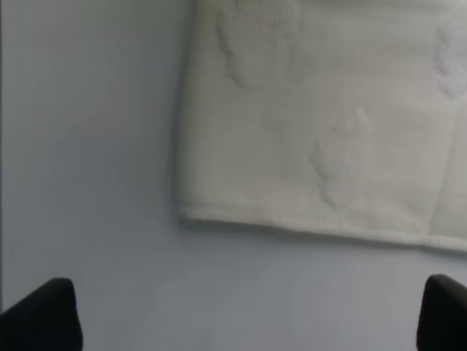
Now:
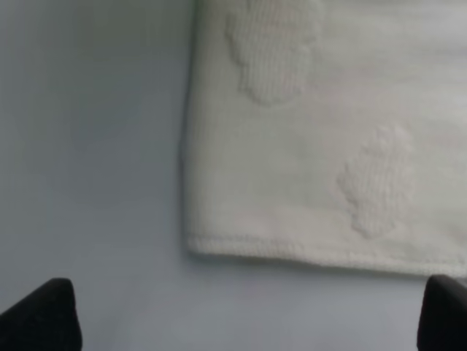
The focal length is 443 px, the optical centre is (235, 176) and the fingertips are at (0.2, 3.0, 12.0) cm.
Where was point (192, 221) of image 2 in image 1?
[182, 190]
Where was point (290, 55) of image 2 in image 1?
[270, 47]
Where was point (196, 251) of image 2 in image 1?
[186, 216]
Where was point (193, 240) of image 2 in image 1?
[183, 207]
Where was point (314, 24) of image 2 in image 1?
[291, 22]
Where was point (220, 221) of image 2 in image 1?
[206, 191]
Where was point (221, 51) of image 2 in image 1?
[211, 42]
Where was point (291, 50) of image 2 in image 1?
[271, 43]
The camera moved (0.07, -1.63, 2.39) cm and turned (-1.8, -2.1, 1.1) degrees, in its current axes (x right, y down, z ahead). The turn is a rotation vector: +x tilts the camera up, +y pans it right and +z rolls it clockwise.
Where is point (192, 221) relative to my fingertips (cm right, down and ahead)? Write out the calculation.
In image 1: (182, 190)
Lens distortion: small
With the camera's turn undone = (182, 190) rotated by (1.8, 2.1, -1.1) degrees = (199, 177)
Disparity in y = 177 - 221 = -44 px
Pixels from centre = 177 - 176 = 1 px
Depth = (focal length * move down - pixels from centre * move ahead) / disparity = (443 * (-1.63) - 1 * 2.39) / (-44) = (-722.09 - 2.39) / (-44) = -724.48 / (-44) = 16.5 cm
Right of the camera = (x - centre x) * depth / focal length = (192 - 235) * 16.5 / 443 = -1.6 cm
Down from the camera = (y - centre y) * depth / focal length = (221 - 176) * 16.5 / 443 = 1.7 cm
From the fingertips = (right, down, depth) - fingertips = (-1.6, 1.7, 16.5) - (0.2, 3.0, 12.0) = (-1.8, -1.3, 4.5) cm
Is that point where the fingertips would close? no
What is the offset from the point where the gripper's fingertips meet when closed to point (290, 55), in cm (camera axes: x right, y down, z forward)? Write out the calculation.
In image 1: (270, 47)
Lens distortion: small
With the camera's turn undone = (270, 47) rotated by (1.8, 2.1, -1.1) degrees = (284, 30)
Disparity in y = 30 - 55 = -25 px
Pixels from centre = 30 - 176 = -146 px
Depth = (focal length * move down - pixels from centre * move ahead) / disparity = (443 * (-1.63) - (-146) * 2.39) / (-25) = (-722.09 - (-348.94)) / (-25) = -373.15 / (-25) = 14.9 cm
Right of the camera = (x - centre x) * depth / focal length = (290 - 235) * 14.9 / 443 = 1.8 cm
Down from the camera = (y - centre y) * depth / focal length = (55 - 176) * 14.9 / 443 = -4.1 cm
From the fingertips = (right, down, depth) - fingertips = (1.8, -4.1, 14.9) - (0.2, 3.0, 12.0) = (1.6, -7.1, 2.9) cm
Is that point where the fingertips would close? no
